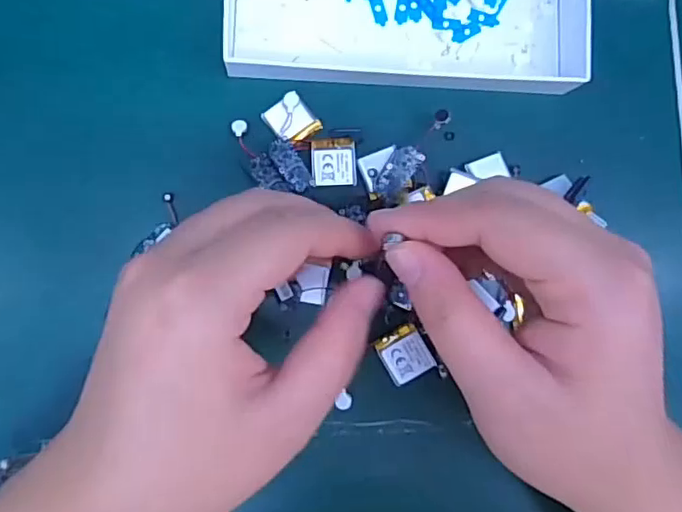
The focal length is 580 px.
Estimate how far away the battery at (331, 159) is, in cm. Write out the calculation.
Endpoints: (333, 137), (333, 186)
True size ≈ 2.4 cm
Size in the image = 186 − 137 = 49 px
Depth = focal length × true size / size in the image = 580 × 2.4 / 49 = 28.4 cm
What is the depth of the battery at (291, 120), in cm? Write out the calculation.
Endpoints: (277, 102), (308, 138)
True size ≈ 2.3 cm
Size in the image = √((308 − 277)² + (138 − 102)²) = 48 px
Depth = focal length × true size / size in the image = 580 × 2.3 / 48 = 27.8 cm
